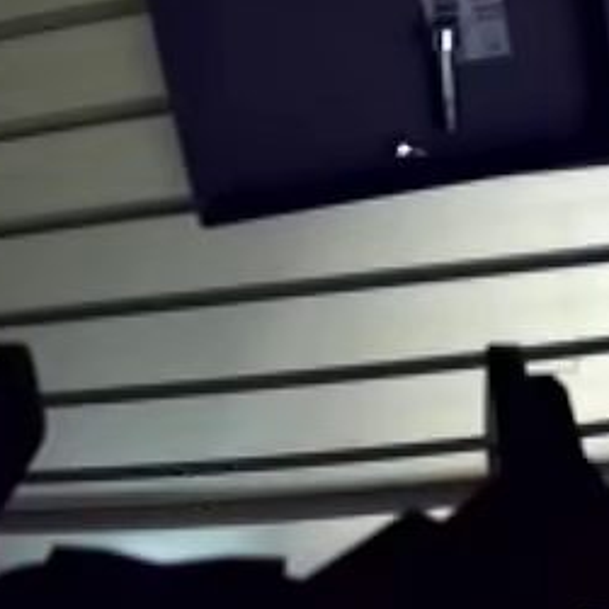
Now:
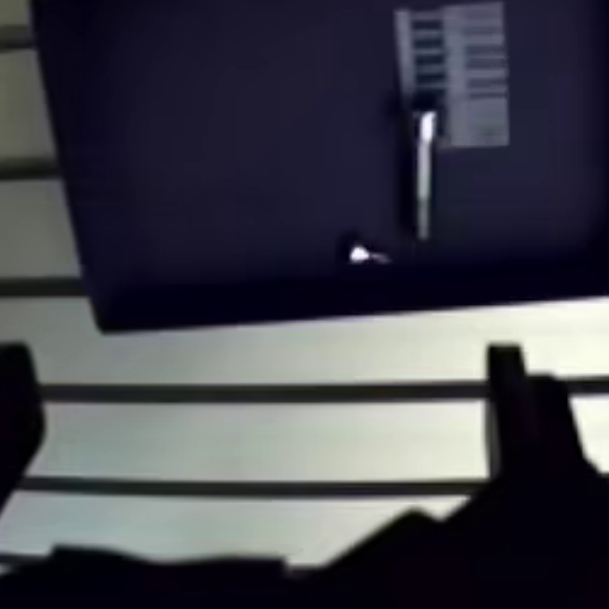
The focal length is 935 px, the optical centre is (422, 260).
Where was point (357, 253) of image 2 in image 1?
[402, 149]
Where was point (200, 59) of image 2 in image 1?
[270, 9]
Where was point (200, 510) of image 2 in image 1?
[285, 397]
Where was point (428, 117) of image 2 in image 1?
[446, 33]
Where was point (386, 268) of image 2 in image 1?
[426, 158]
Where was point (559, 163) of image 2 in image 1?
[550, 66]
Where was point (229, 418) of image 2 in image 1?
[306, 307]
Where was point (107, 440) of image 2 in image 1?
[205, 340]
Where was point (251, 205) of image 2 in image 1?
[316, 119]
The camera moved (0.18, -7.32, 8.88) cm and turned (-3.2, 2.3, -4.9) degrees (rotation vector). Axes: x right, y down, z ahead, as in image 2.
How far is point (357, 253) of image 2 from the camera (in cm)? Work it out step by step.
Same point in image 1: (402, 149)
Lens distortion: small
With the camera's turn undone = (402, 149) rotated by (3.2, -2.3, 4.9) degrees = (376, 93)
Disparity in y = 93 - 253 = -160 px
Pixels from centre = 93 - 260 = -167 px
Depth = (focal length * move down - pixels from centre * move ahead) / disparity = (935 * (-7.32) - (-167) * 8.88) / (-160) = (-6844.2 - (-1482.96)) / (-160) = -5361.24 / (-160) = 33.5 cm
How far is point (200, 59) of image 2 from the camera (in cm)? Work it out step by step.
Same point in image 1: (270, 9)
Lens distortion: too large to triangulate
Depth ≈ 30.6 cm
